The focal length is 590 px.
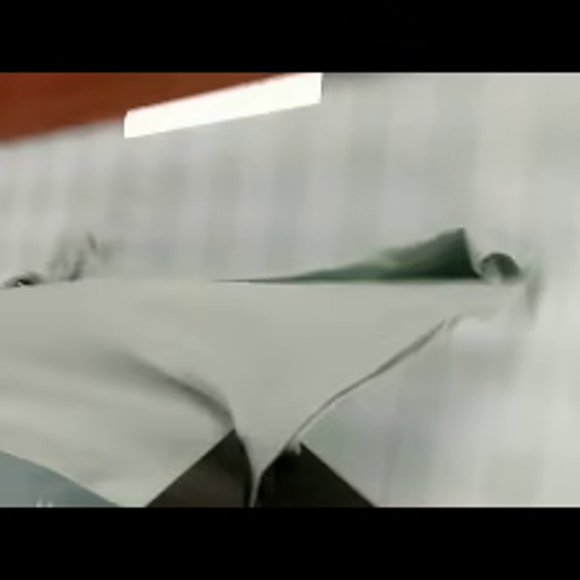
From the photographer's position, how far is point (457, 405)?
46.6cm

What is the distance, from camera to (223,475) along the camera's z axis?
5.86 inches

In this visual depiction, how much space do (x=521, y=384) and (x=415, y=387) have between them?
0.08 m

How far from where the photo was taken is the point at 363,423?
49.6 centimetres

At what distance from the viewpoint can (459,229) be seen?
47.4 centimetres

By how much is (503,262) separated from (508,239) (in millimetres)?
18

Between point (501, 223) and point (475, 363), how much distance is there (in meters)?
0.11

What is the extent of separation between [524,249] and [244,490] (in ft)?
1.21

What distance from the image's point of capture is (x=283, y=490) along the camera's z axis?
0.15 meters

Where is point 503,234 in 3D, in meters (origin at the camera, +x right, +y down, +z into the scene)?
(0.193, -0.067, 0.456)

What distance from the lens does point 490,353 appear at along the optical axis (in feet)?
1.50

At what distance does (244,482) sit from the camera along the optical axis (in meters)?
0.16

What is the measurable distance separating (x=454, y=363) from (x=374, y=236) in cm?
12.6

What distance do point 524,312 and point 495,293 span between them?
24 mm

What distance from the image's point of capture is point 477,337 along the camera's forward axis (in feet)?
1.52

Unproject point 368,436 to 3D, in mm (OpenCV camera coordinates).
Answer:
(97, 95, 493)

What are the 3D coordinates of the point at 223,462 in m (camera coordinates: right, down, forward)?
(-0.007, 0.037, 0.157)

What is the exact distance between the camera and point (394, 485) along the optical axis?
48.0cm
